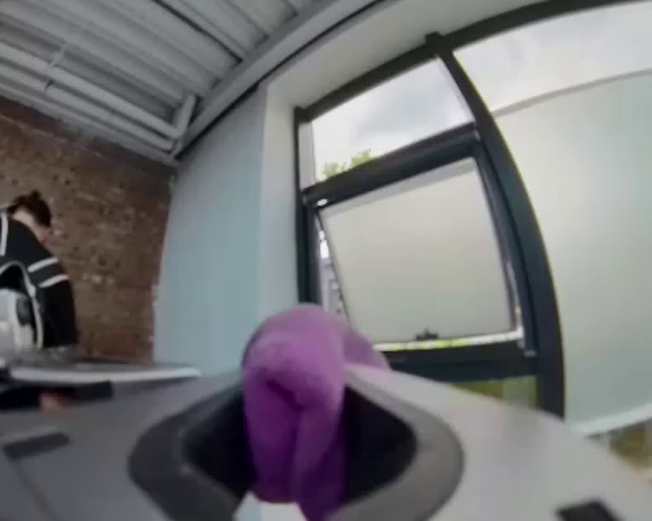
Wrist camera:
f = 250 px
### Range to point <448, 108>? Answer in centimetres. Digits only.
100.0

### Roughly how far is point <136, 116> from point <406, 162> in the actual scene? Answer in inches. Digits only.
65.7

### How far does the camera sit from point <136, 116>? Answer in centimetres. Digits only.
118.5

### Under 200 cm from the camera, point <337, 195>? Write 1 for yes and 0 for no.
1

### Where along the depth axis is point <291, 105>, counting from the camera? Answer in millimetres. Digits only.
1439

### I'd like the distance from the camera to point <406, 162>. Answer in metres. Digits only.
0.961

